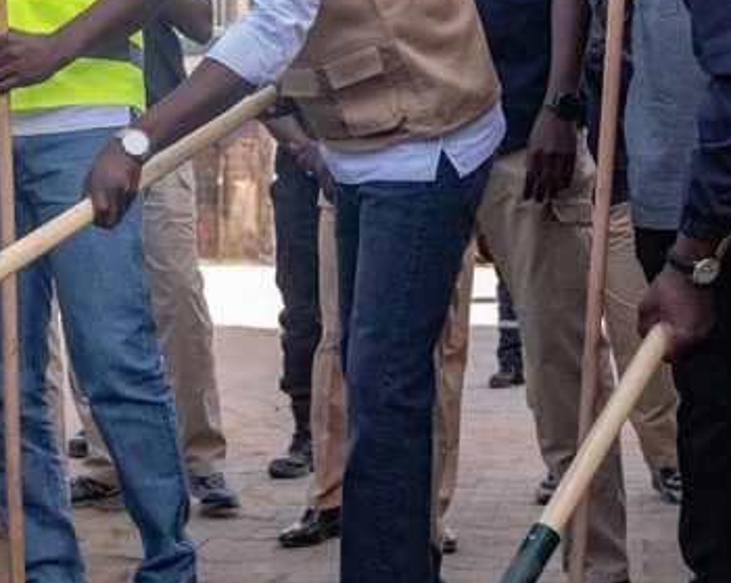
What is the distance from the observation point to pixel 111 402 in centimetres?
396

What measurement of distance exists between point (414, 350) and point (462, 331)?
5.17 ft

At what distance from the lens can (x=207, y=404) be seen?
5.99 meters

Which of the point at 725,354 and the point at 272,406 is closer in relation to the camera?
the point at 725,354

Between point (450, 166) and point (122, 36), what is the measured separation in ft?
2.86

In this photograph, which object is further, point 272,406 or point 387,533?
point 272,406

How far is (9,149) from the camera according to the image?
150 inches

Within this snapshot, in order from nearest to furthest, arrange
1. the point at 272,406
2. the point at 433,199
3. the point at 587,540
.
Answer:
the point at 433,199, the point at 587,540, the point at 272,406

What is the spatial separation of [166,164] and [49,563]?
3.55 feet

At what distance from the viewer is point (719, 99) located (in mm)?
2802

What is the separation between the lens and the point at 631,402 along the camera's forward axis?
2.97 m

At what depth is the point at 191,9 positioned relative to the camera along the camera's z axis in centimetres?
616

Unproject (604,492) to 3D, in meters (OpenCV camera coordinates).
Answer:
(0.56, 0.47, 4.30)

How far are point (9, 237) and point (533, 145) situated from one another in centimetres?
127

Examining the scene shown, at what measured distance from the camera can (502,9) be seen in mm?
4491

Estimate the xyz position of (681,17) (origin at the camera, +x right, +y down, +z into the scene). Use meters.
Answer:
(0.70, -0.61, 4.00)

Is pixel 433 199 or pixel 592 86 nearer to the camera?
pixel 433 199

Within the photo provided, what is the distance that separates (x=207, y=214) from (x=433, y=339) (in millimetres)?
14408

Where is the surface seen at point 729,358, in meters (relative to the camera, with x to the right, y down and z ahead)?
(0.78, 0.14, 3.89)

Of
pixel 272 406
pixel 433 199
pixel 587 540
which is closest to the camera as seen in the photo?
pixel 433 199

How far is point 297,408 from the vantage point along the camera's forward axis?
676 centimetres

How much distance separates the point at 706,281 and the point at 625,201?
85.8 inches

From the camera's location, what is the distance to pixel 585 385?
12.9 ft
